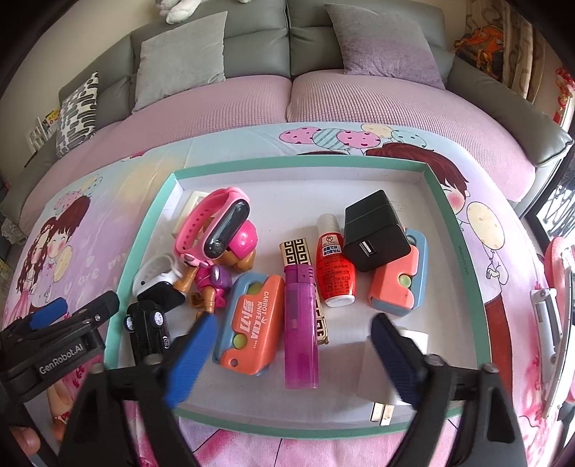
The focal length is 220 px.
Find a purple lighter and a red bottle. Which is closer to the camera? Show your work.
Purple lighter: at (300, 330), depth ≈ 12.7 cm
Red bottle: at (334, 271), depth ≈ 15.0 cm
Depths: 12.7 < 15.0
Closer: purple lighter
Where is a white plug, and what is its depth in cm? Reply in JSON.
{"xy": [391, 380], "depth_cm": 7.5}
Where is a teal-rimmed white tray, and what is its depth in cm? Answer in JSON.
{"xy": [445, 213], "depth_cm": 16.9}
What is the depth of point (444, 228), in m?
0.170
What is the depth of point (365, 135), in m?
0.281
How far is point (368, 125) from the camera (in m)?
0.303
